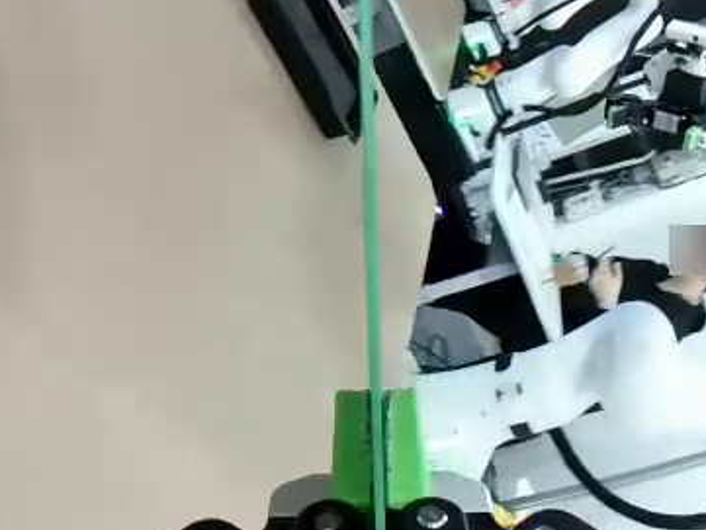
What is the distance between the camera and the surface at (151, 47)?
The surface at (151, 47) sits about 47.2 cm away.
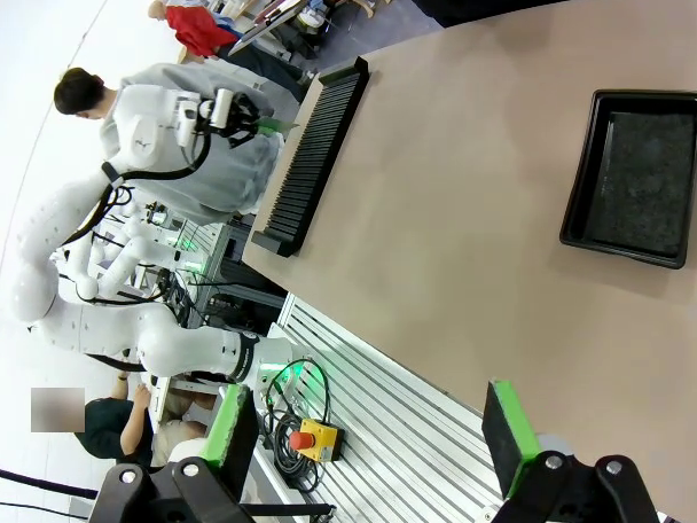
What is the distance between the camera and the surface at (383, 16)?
The surface at (383, 16) sits about 292.4 cm away.
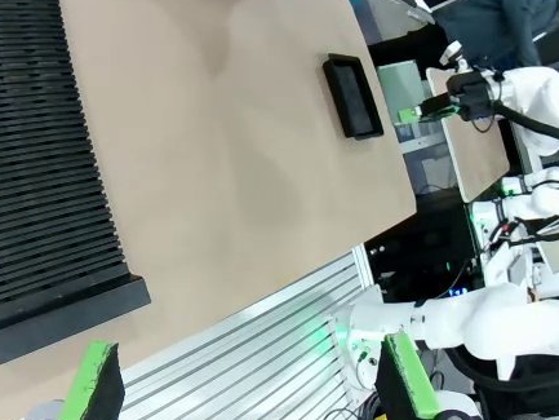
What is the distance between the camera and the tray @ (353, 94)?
The tray @ (353, 94) sits about 100.4 cm away.
